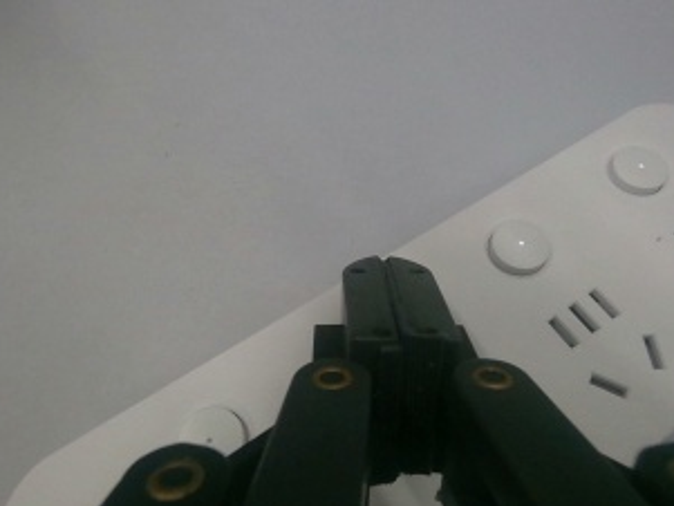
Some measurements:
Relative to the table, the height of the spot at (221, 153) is 0.0 centimeters.
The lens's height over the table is 13.7 centimeters.
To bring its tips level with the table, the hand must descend 3.2 centimeters.
